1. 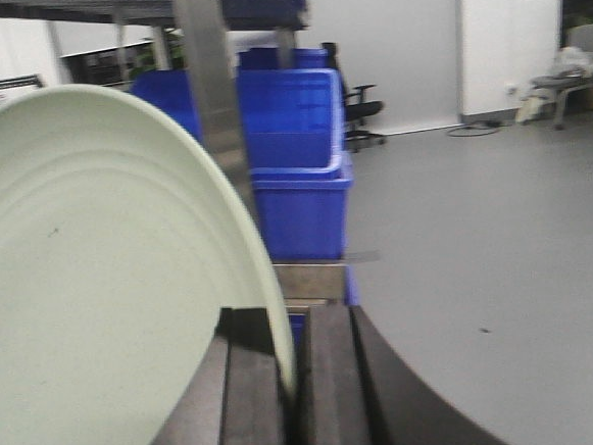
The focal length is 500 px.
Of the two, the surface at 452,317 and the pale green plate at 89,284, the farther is the surface at 452,317.
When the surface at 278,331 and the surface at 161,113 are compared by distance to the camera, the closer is the surface at 278,331.
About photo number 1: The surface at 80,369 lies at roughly 16.9 cm from the camera.
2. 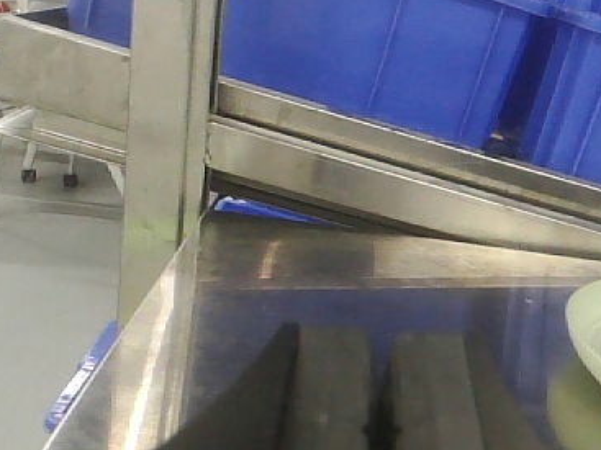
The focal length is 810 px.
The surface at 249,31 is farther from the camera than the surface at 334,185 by 13.4 cm.
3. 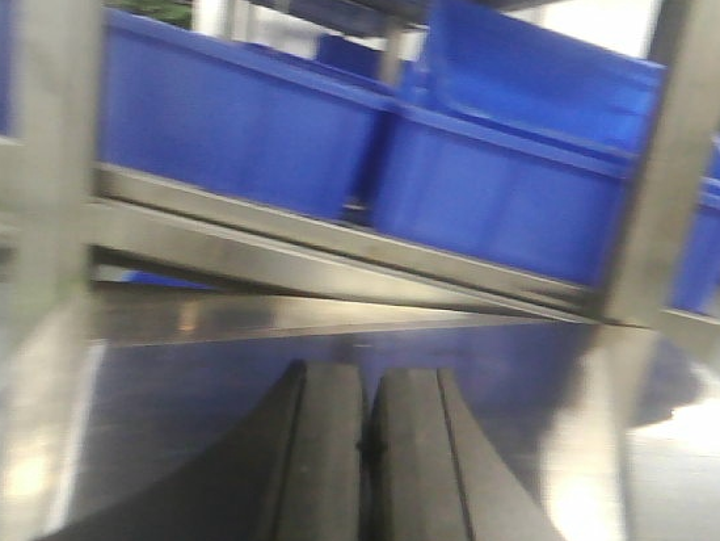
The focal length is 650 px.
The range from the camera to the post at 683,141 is 67.6 cm.
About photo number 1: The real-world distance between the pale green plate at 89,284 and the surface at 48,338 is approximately 2.4 cm.
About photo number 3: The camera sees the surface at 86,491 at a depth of 31.7 cm.
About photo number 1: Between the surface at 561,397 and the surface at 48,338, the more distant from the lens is the surface at 561,397.
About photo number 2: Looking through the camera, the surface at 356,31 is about 79.7 cm away.
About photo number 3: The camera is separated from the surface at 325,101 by 76.3 cm.
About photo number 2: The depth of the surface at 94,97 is 69.2 cm.
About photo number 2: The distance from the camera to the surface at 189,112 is 63.2 cm.
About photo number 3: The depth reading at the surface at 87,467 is 33.5 cm.
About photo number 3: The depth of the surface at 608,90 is 102.0 cm.
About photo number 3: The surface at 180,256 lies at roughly 64.1 cm from the camera.
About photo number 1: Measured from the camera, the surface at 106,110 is 15.4 cm away.
